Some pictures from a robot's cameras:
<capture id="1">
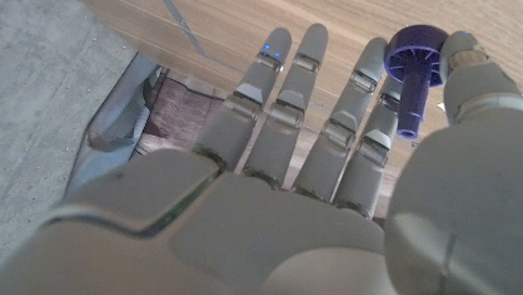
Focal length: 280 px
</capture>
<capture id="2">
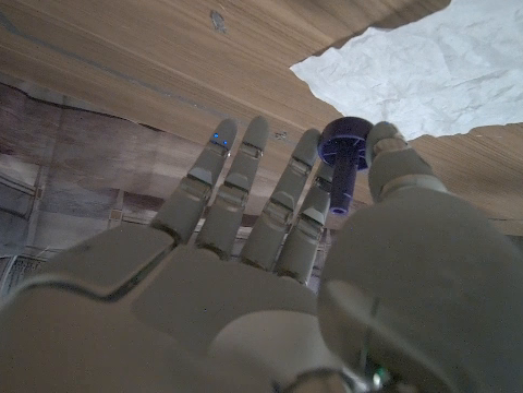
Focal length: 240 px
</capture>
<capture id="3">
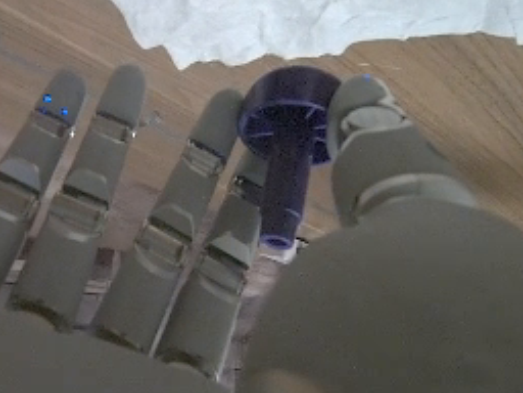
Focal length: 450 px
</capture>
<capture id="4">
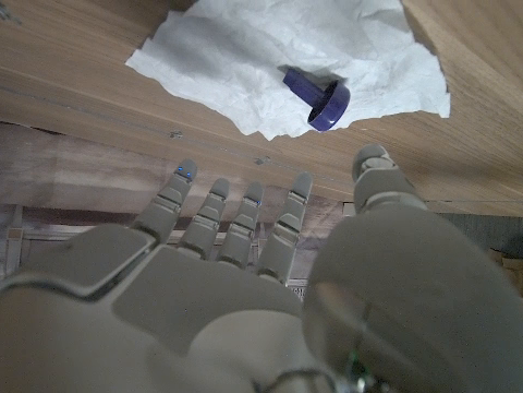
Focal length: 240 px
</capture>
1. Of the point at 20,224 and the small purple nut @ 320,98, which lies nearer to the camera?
small purple nut @ 320,98
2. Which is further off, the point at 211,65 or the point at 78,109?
point at 78,109
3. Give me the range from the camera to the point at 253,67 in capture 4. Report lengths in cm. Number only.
18.9
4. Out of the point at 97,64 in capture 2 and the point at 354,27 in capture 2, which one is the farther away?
point at 97,64 in capture 2
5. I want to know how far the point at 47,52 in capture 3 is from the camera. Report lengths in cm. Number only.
34.9
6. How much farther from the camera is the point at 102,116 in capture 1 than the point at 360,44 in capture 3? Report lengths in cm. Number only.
44.7
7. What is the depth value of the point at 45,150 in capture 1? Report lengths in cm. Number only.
64.4
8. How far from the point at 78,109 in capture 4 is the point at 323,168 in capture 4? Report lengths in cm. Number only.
43.0
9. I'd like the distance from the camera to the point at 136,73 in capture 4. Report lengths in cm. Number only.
22.7
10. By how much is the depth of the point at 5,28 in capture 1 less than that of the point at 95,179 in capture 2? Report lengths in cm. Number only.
13.7
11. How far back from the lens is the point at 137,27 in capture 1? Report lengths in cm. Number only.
54.0
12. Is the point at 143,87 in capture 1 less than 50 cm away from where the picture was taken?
No.
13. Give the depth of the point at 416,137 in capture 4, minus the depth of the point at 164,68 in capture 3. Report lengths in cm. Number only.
-6.9
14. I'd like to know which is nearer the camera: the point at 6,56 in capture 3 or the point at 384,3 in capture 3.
point at 384,3 in capture 3
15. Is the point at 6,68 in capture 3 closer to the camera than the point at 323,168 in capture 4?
Yes.
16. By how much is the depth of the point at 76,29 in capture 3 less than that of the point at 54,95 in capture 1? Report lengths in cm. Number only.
29.4
